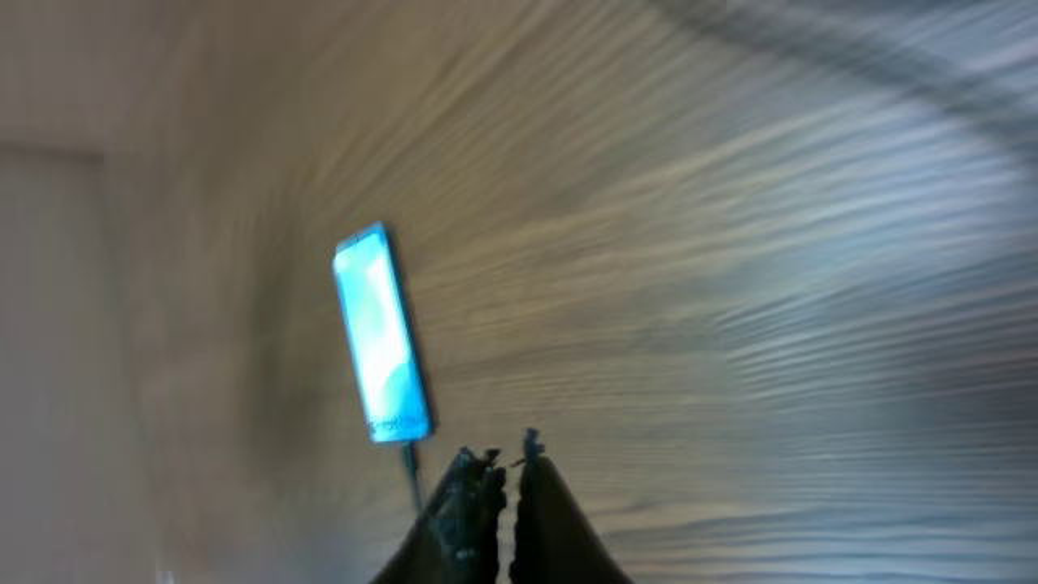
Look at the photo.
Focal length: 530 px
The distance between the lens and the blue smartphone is 40.0 centimetres.
